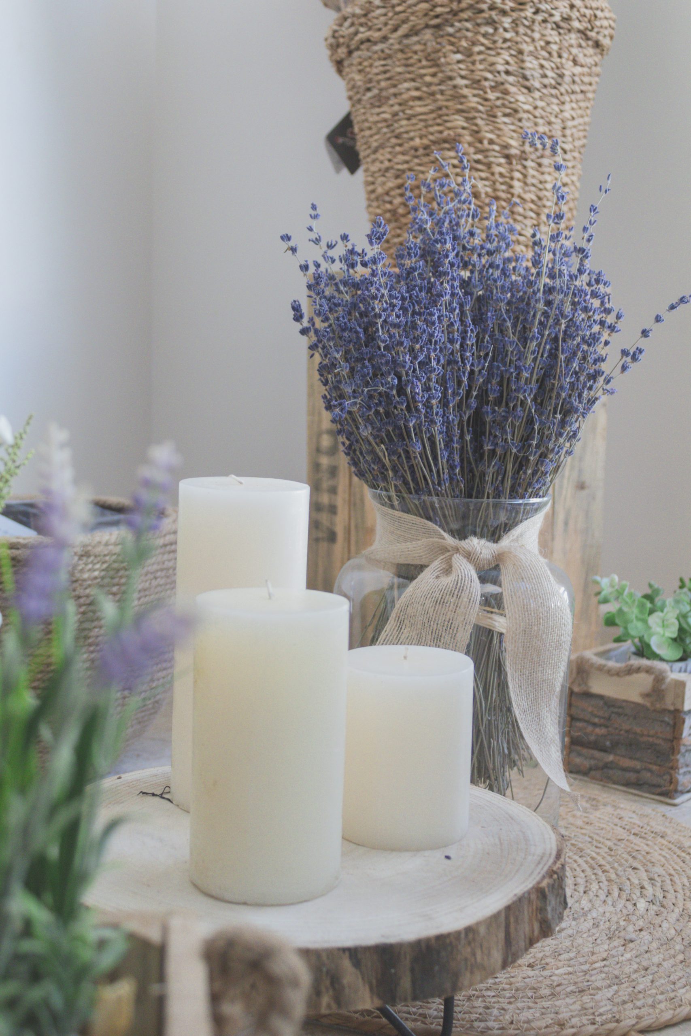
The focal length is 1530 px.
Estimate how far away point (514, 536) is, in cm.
94.3
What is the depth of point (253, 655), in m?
0.690
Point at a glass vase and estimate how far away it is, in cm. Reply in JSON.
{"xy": [484, 644], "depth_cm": 95.9}
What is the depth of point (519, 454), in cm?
96.0
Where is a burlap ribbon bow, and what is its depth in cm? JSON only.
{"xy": [460, 611], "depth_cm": 92.4}
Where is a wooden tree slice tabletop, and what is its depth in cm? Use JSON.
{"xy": [369, 900], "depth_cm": 72.4}
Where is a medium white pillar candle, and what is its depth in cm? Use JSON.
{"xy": [230, 559], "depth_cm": 79.1}
